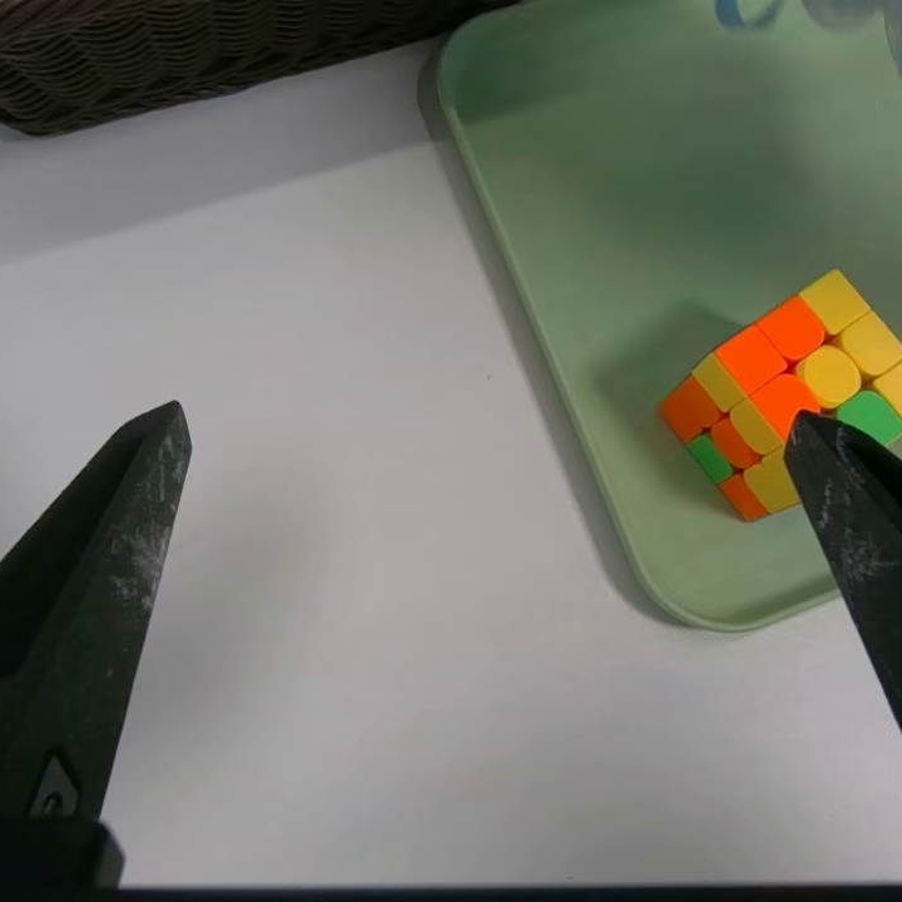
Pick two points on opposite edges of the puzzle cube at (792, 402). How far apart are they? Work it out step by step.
Real size ≈ 7.5 cm
Endpoints: (703, 470), (890, 330)
Apparent size = √((890 − 703)² + (470 − 330)²) = 234 px
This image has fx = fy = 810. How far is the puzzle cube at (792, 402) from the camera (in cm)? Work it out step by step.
Depth = focal length × real size / apparent size = 810 × 7.5 / 234 = 26.0 cm
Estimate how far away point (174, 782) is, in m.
0.27
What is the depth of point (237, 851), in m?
0.26
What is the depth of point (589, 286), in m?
0.32
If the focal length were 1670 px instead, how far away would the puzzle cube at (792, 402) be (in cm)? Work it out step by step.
Depth = focal length × real size / apparent size = 1670 × 7.5 / 234 = 53.5 cm
